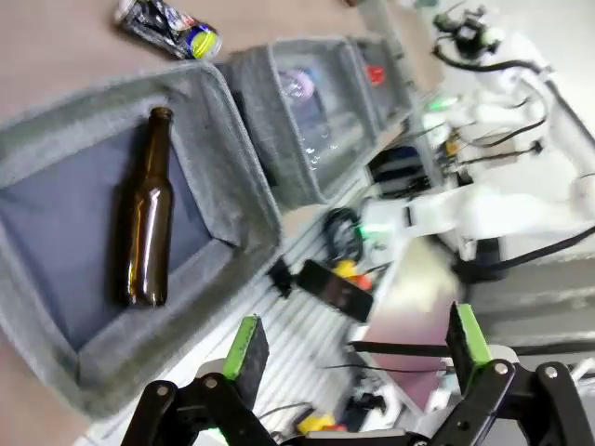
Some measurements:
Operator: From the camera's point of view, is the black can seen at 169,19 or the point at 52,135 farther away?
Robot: black can seen at 169,19
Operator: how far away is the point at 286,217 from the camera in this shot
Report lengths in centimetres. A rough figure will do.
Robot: 50
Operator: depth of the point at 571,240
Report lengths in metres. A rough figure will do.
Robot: 0.61
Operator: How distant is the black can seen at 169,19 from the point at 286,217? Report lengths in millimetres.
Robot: 319
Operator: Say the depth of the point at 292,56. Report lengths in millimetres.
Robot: 508
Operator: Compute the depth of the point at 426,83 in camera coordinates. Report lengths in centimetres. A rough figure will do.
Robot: 195
